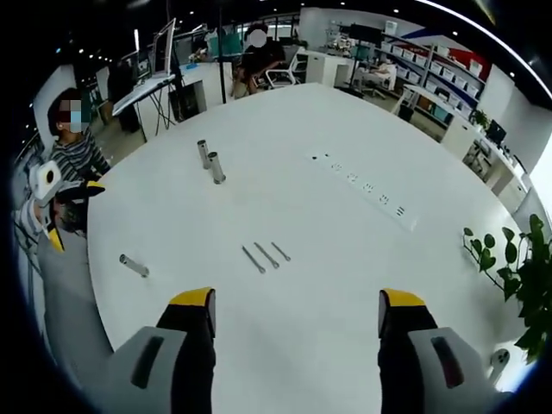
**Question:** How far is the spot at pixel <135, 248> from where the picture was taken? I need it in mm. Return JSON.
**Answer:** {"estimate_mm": 247}

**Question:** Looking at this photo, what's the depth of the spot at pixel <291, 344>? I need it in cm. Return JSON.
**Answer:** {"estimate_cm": 18.9}

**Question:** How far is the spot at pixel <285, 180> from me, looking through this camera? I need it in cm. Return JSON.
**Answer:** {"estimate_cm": 35.5}

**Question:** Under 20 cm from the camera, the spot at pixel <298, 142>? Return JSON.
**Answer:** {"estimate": false}

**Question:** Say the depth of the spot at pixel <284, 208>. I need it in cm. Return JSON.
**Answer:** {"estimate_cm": 31.5}

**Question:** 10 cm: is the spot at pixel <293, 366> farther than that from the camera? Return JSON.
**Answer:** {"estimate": true}

